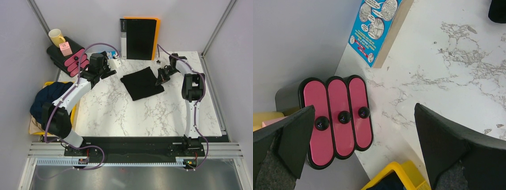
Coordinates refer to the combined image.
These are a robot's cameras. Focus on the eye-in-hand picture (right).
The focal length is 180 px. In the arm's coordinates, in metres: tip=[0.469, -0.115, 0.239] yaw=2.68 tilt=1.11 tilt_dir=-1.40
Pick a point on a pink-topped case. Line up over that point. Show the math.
Pink-topped case: pixel (337, 121)
Spot straight below the gripper: (465, 90)
Error right in the picture ≈ -0.230 m
Error up in the picture ≈ -0.079 m
Picture right, in the arm's axes = (cos(yaw), sin(yaw)) = (cos(2.68), sin(2.68)) = (-0.895, 0.445)
Picture up, in the arm's axes = (-sin(yaw), cos(yaw)) = (-0.445, -0.895)
Move = error right × picture right + error up × picture up = -0.230 × (-0.895, 0.445) + (-0.079) × (-0.445, -0.895) = (0.241, -0.032) m
Target = tip + move = (0.469, -0.115) + (0.241, -0.032) = (0.710, -0.147) m
Distance to move = √(0.241² + (-0.032)²) = 0.243 m
Lined up to begin with (within 0.02 m)? 0.243 ≥ 0.02, so no
